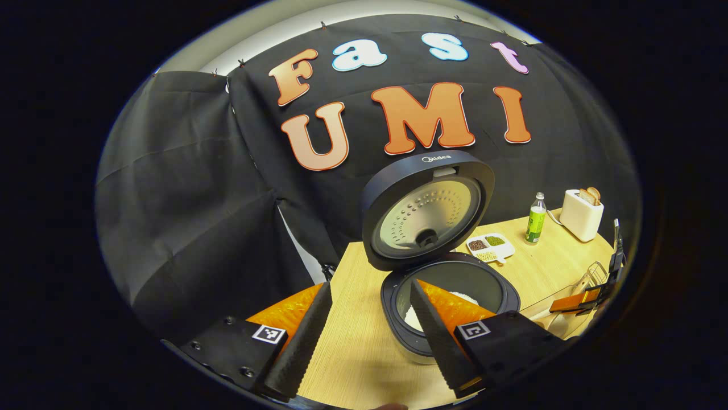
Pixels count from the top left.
camera to the rice cooker distance pls
0.272 meters
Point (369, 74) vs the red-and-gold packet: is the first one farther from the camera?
There isn't a red-and-gold packet in this view.
Camera-to-point (345, 133) range?
0.690 meters
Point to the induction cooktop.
I can't tell, because I don't see any induction cooktop.
closest to cam between point (487, 229) and point (480, 206)?
point (480, 206)
